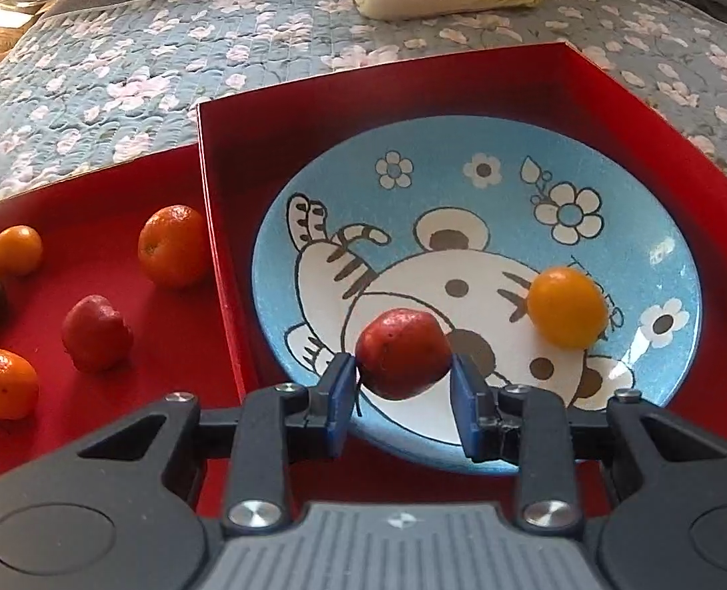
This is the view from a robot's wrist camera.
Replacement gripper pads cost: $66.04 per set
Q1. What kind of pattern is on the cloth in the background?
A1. A floral pattern

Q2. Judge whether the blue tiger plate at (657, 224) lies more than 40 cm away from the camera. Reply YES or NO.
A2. NO

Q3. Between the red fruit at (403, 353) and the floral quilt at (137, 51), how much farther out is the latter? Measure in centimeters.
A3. Close to 28.7 cm.

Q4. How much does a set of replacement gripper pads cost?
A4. $66.04

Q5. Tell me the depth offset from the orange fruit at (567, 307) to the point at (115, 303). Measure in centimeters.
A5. Looks like 4.4 cm.

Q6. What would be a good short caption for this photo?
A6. A robot gripper holds a red fruit above a cartoon-decorated plate.

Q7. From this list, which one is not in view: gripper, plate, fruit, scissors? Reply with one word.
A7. Scissors

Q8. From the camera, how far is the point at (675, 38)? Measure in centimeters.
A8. Approximately 41.2 cm.

